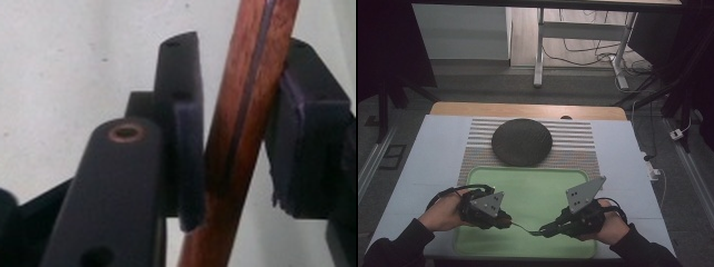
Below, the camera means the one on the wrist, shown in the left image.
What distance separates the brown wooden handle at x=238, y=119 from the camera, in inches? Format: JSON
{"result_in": 3.2}

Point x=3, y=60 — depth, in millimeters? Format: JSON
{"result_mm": 186}

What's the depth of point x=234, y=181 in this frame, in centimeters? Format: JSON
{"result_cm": 8.5}

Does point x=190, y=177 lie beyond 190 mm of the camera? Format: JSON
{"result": false}

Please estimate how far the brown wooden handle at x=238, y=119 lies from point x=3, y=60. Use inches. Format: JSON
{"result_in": 5.5}

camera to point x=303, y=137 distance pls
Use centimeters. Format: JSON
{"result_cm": 7.5}

